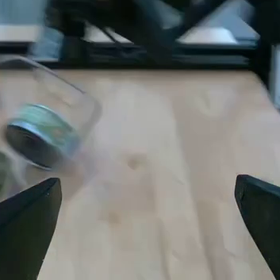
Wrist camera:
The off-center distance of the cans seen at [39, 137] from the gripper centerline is 10.2 cm to the left.
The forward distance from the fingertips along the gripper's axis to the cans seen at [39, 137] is 16.5 cm.
